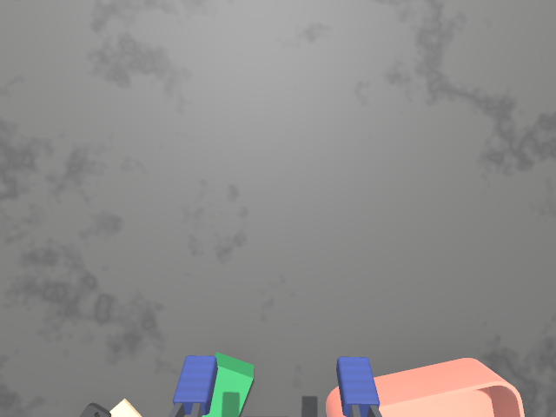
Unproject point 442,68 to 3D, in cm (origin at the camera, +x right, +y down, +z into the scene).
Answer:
(12.0, -10.2, 23.9)

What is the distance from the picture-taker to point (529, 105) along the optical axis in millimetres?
243

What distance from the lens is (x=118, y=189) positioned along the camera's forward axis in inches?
9.03

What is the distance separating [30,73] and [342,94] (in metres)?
0.217

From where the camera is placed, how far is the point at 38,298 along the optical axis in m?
0.228

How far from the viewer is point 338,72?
0.235m

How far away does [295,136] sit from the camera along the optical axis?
0.770 ft

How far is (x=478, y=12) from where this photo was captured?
24.0 centimetres

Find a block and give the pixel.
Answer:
(230,387)

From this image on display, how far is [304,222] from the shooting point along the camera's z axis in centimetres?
23.6

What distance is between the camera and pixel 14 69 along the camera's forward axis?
22.4 centimetres

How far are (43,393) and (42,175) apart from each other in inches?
5.99

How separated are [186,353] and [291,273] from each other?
0.094 m

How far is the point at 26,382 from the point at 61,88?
0.206 meters

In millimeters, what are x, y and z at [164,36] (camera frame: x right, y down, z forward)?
(-79, -120, 229)
